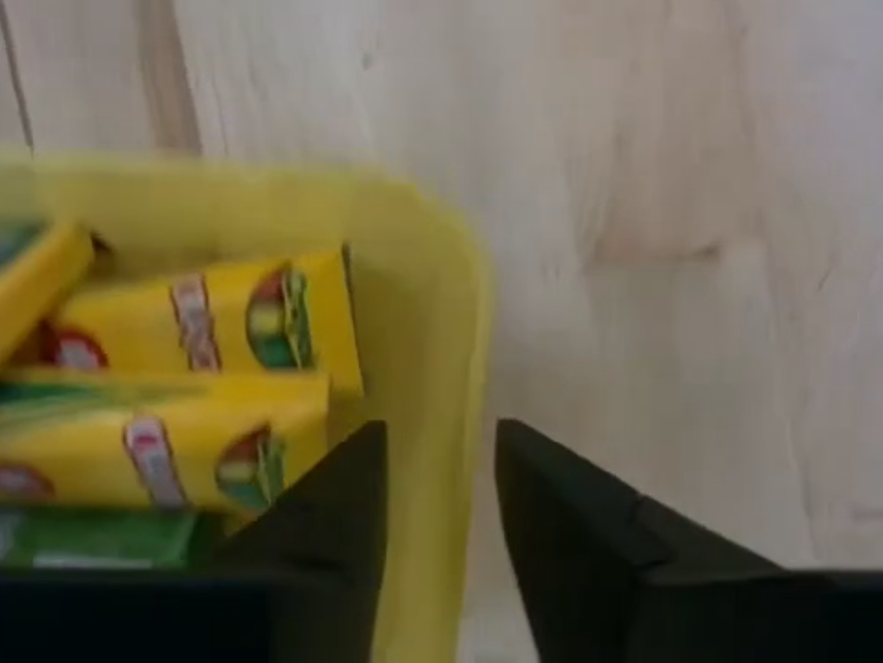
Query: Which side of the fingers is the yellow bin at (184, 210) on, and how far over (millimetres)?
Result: About 59 mm left.
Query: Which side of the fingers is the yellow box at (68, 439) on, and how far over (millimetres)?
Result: About 74 mm left.
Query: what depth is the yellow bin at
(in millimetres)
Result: It's roughly 141 mm from the lens.
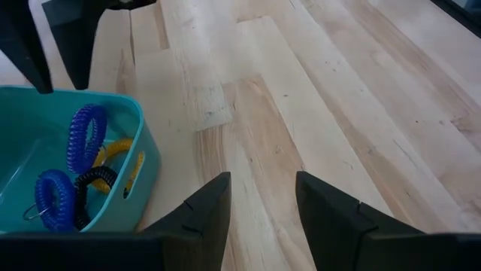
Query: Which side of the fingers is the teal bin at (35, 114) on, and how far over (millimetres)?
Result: About 192 mm left.
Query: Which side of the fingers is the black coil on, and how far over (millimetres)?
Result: About 116 mm left.
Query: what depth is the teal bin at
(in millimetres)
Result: It's roughly 211 mm from the lens.
